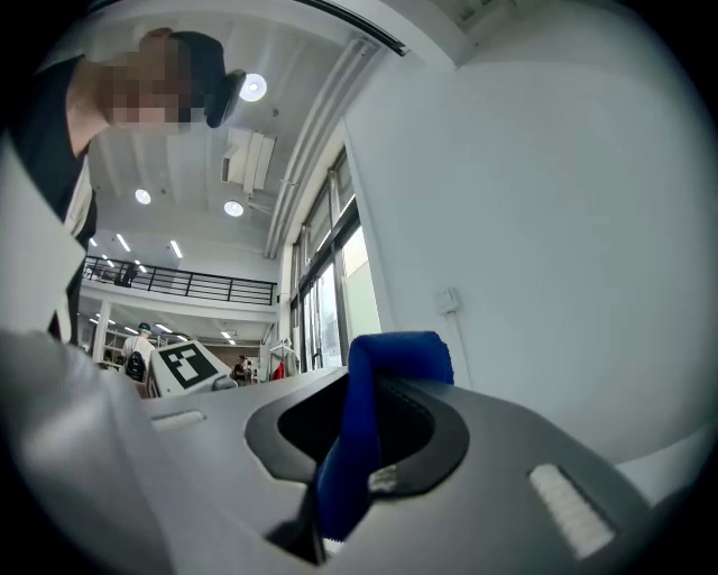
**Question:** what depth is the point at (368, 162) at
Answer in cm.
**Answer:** 116.0 centimeters

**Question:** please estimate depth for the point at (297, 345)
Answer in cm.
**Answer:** 322.8 centimeters

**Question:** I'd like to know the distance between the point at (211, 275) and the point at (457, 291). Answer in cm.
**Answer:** 592.9 centimeters

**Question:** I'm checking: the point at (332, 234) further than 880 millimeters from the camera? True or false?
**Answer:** True

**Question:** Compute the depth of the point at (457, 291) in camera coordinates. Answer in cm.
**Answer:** 54.8 centimeters

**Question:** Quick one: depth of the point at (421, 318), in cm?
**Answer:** 66.3 centimeters

